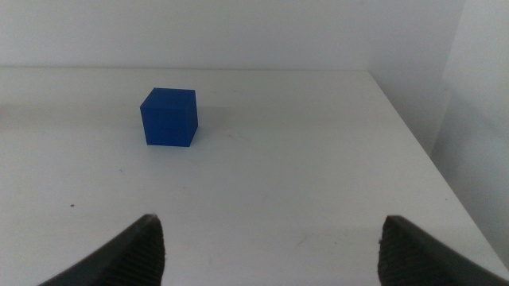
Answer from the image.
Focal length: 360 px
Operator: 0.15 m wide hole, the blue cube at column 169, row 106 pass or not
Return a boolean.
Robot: true
